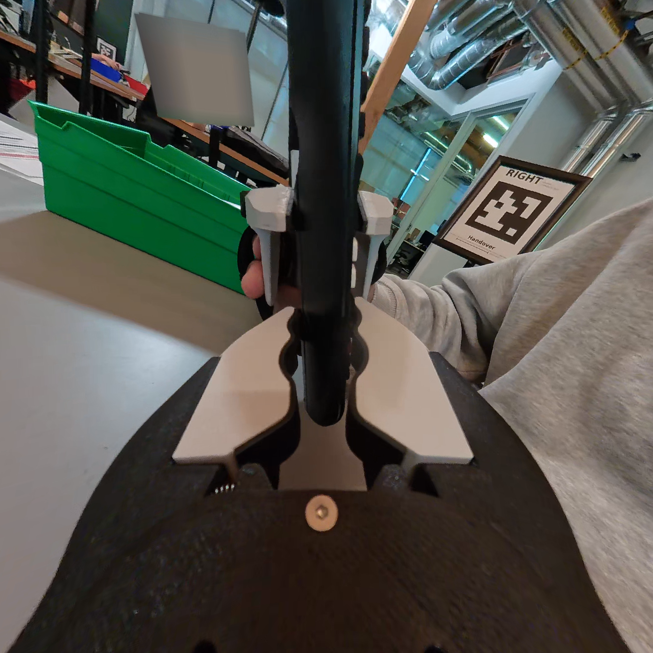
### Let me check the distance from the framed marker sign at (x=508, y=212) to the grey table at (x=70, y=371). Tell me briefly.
About 38.1 inches.

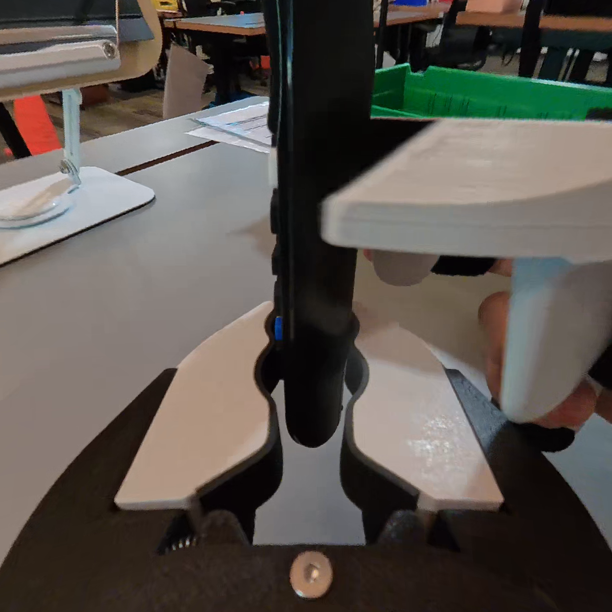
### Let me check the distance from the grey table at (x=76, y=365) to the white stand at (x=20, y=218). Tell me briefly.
About 9.3 inches.

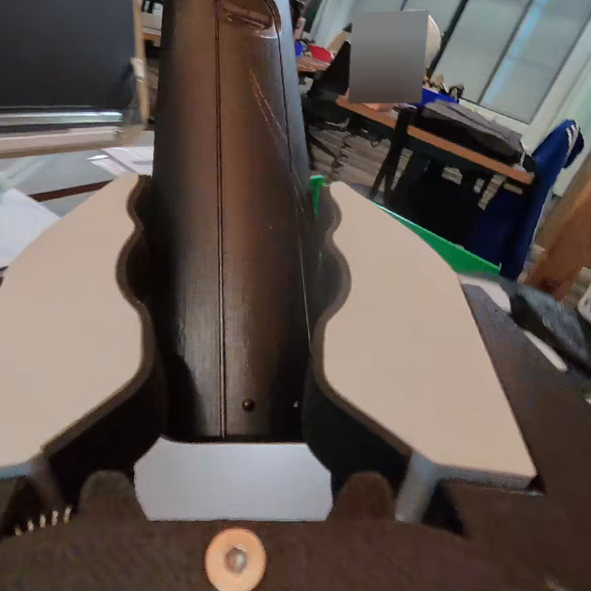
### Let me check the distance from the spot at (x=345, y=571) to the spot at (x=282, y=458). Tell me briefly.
About 14.7 inches.

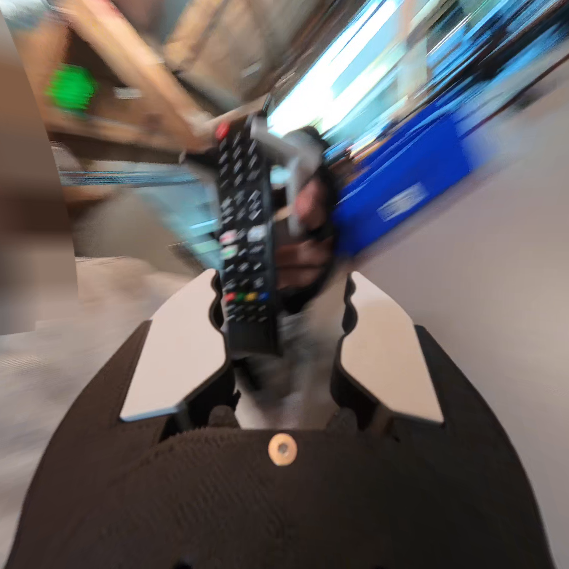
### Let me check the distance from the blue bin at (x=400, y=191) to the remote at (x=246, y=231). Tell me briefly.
About 14.5 inches.

